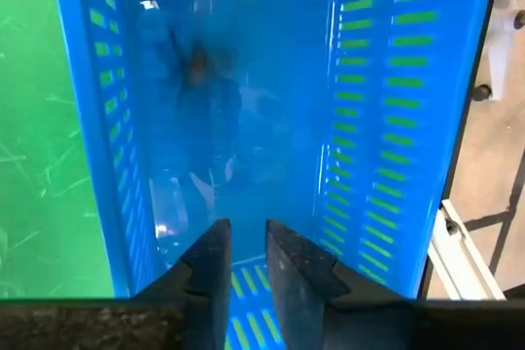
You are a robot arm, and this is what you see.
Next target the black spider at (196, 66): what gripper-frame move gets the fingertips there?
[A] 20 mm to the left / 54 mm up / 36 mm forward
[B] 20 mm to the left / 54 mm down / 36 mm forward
[A] 20 mm to the left / 54 mm up / 36 mm forward
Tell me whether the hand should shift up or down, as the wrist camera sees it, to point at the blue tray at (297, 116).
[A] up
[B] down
[A] up
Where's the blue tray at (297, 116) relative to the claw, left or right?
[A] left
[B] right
[B] right
